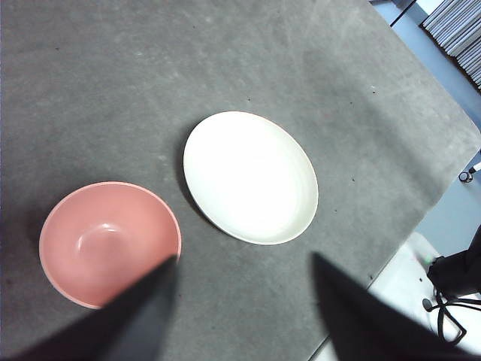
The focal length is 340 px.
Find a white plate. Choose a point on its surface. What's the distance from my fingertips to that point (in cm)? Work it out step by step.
Where the fingertips would meet: pixel (248, 263), depth ≈ 12.3 cm
White plate: pixel (251, 176), depth ≈ 47.8 cm
Ahead = object depth - fingertip depth = 47.8 - 12.3 = 35.5 cm
Right of the fingertips ≈ 0.6 cm
Down from the fingertips ≈ -3.6 cm
Straight-line distance = sqrt(ahead^2 + right^2 + down^2) = sqrt(35.5^2 + 0.6^2 + (-3.6)^2) = 35.7 cm
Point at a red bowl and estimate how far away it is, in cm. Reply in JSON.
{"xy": [110, 231], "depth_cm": 36.3}
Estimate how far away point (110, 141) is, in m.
0.42
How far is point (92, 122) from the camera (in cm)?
41.7
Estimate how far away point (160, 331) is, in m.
0.10
